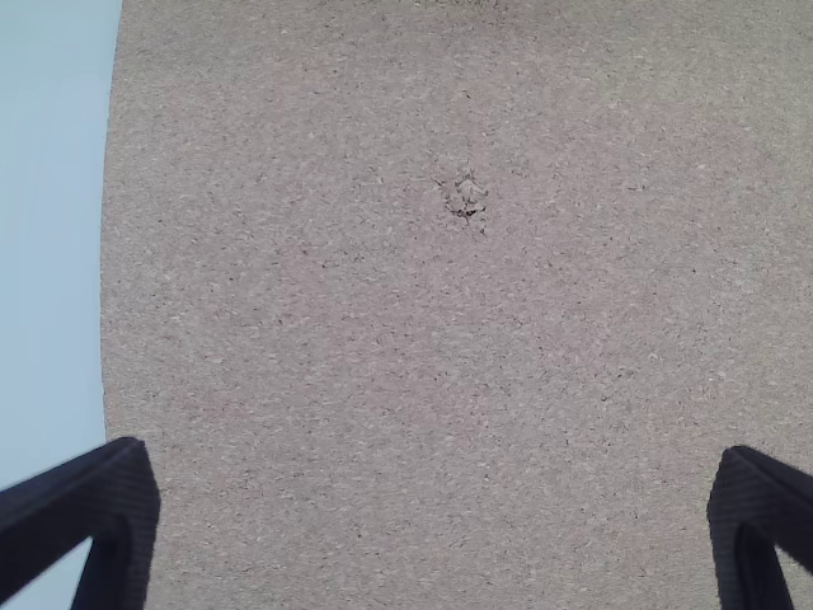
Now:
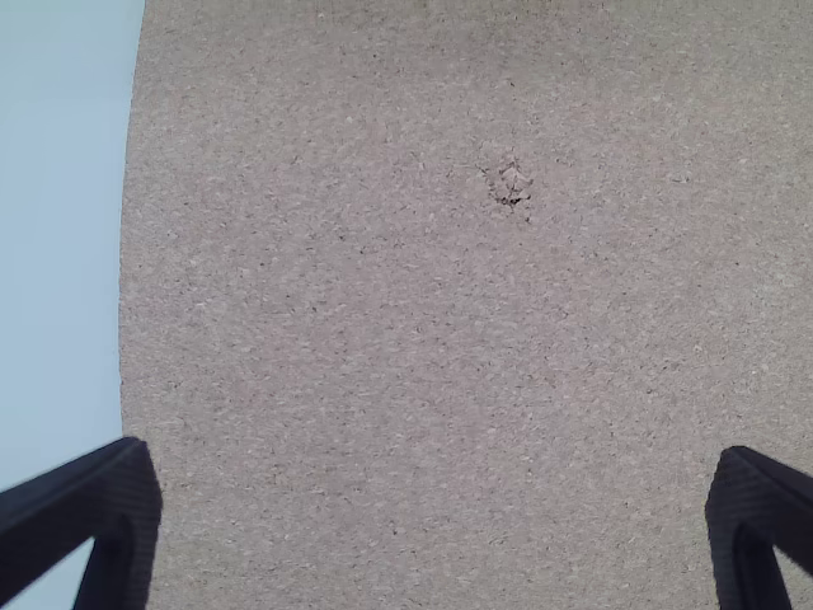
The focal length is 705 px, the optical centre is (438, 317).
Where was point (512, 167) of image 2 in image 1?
[468, 179]
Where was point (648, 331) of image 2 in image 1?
[602, 339]
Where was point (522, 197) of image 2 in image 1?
[477, 209]
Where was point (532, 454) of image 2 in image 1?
[489, 460]
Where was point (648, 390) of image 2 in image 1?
[603, 398]
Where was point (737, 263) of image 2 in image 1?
[694, 270]
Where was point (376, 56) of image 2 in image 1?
[336, 74]
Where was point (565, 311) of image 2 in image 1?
[520, 321]
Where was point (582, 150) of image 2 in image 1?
[537, 161]
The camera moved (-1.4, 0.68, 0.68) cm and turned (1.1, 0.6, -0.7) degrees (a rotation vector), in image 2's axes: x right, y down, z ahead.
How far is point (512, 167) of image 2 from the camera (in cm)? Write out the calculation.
Same point in image 1: (468, 179)
Lens distortion: small
With the camera's turn undone = (468, 179) rotated by (-1.1, -0.6, 0.7) degrees = (462, 193)
Disparity in x = 462 − 512 = -50 px
Pixels from centre = 462 − 438 = 24 px
Depth = (focal length × move right − pixels from centre × move ahead) / disparity = (705 × (-1.4) − 24 × 0.68) / (-50) = (-987 − 16.32) / (-50) = -1003.32 / (-50) = 20.1 cm
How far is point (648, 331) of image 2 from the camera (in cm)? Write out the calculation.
Same point in image 1: (602, 339)
Lens distortion: too large to triangulate
Depth ≈ 19.3 cm
